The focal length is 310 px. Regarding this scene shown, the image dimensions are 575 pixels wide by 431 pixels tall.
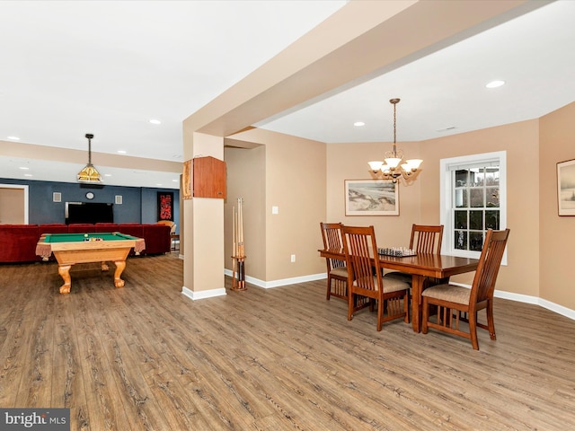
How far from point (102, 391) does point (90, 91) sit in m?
3.00

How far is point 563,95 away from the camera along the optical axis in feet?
10.9

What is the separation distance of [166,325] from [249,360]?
1.22 metres

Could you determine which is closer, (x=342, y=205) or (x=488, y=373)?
(x=488, y=373)

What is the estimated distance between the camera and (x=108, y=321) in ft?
11.0

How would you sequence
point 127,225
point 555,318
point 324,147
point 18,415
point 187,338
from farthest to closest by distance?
point 127,225
point 324,147
point 555,318
point 187,338
point 18,415

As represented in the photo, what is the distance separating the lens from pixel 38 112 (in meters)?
4.08

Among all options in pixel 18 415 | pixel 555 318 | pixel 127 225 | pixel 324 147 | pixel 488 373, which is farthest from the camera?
pixel 127 225

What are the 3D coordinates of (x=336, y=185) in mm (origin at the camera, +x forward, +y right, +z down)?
(5598, 880, -541)

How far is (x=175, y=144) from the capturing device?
5988 millimetres

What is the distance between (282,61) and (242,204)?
9.88 feet

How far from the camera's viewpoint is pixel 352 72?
235 cm

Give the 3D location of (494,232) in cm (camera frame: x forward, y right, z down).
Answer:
(255, 169, 14)

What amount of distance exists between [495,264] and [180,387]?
9.08 feet

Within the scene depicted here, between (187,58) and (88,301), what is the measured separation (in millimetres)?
3363

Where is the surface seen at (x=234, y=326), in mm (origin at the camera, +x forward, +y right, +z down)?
(3189, -538, 1136)

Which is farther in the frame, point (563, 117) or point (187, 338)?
point (563, 117)

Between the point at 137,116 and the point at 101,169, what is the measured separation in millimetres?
5484

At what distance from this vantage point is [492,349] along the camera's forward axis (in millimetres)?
2656

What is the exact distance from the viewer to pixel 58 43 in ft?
7.98

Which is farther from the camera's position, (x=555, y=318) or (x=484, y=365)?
(x=555, y=318)

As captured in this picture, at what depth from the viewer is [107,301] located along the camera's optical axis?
4.12m

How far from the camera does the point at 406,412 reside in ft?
5.95
